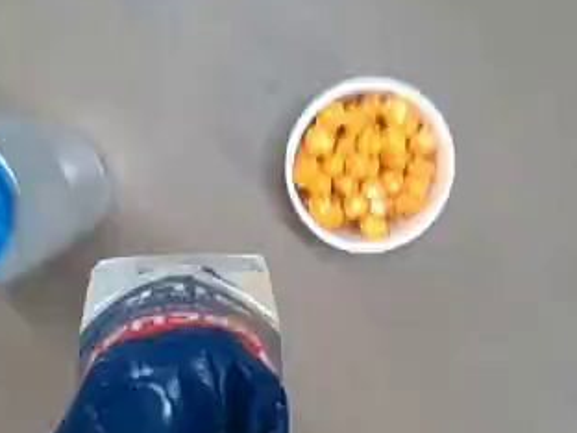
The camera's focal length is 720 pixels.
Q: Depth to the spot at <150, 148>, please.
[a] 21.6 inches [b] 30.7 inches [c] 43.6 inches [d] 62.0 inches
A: a
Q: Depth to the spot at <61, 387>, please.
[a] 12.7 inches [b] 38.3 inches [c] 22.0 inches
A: c
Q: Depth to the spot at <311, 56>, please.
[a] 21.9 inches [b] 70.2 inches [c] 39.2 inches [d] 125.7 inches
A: a
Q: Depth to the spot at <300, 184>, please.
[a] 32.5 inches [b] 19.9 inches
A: b
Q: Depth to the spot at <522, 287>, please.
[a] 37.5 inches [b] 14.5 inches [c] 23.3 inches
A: c
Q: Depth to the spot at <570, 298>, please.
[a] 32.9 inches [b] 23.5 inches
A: b
